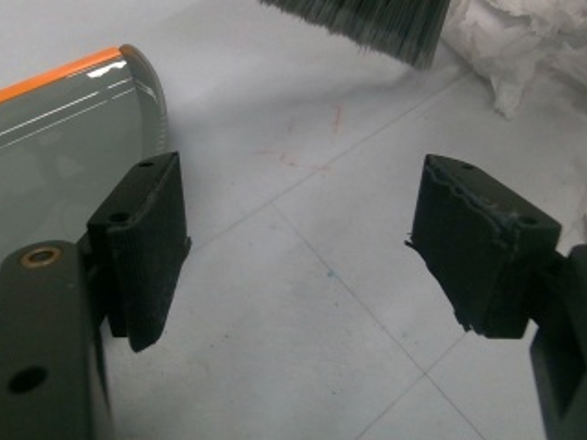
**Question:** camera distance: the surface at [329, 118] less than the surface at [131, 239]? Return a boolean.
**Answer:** false

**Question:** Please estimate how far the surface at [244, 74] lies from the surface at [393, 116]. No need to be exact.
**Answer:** 83 mm

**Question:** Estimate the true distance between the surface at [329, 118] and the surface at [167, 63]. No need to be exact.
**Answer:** 98 mm

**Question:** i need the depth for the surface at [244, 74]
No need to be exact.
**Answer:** 217 mm

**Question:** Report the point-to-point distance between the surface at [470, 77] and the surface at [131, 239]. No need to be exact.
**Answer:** 209 mm

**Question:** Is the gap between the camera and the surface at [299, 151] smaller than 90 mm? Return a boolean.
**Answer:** false

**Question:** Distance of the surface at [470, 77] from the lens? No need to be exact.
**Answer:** 220 mm

